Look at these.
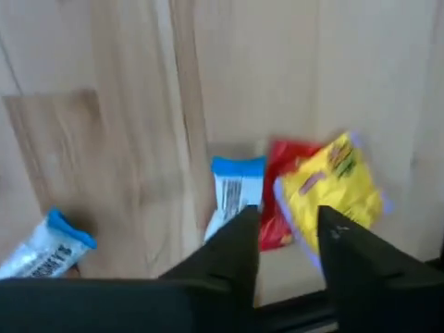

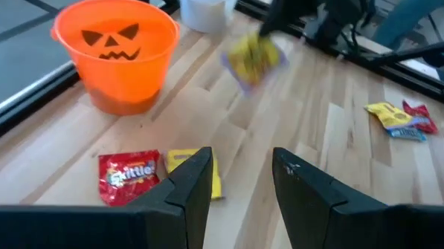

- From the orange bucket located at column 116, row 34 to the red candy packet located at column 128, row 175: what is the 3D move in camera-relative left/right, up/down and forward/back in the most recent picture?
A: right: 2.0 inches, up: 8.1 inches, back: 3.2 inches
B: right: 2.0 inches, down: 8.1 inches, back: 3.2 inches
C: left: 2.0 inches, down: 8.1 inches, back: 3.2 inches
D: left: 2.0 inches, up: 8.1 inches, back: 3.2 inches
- B: right: 2.0 inches, down: 8.1 inches, back: 3.2 inches
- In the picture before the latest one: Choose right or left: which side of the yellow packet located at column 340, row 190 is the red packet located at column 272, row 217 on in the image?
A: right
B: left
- B: left
